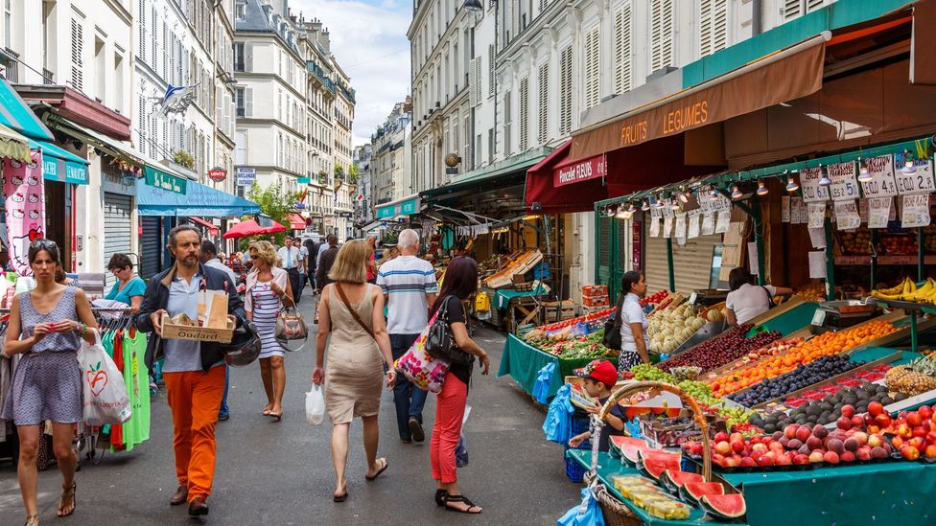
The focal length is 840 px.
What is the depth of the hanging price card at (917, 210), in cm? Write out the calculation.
Edge pixels: (915, 193), (915, 227)
Physical size ≈ 23.3 cm
Apparent size = 227 − 193 = 34 px
Distance = focal length × physical size / apparent size = 840 × 23.3 / 34 = 575.6 cm
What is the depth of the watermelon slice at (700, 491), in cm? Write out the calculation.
Edge pixels: (681, 492), (724, 488)
Physical size ≈ 21.9 cm
Apparent size = √((724 − 681)² + (492 − 488)²) = 43 px
Distance = focal length × physical size / apparent size = 840 × 21.9 / 43 = 427.8 cm
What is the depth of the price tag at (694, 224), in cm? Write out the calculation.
Edge pixels: (694, 209), (693, 238)
Physical size ≈ 31.0 cm
Apparent size = √((694 − 693)² + (238 − 209)²) = 29 px
Distance = focal length × physical size / apparent size = 840 × 31.0 / 29 = 897.9 cm
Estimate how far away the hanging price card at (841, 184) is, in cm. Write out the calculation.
Edge pixels: (839, 163), (845, 200)
Physical size ≈ 29.5 cm
Apparent size = √((845 − 839)² + (200 − 163)²) = 37 px
Distance = focal length × physical size / apparent size = 840 × 29.5 / 37 = 669.7 cm
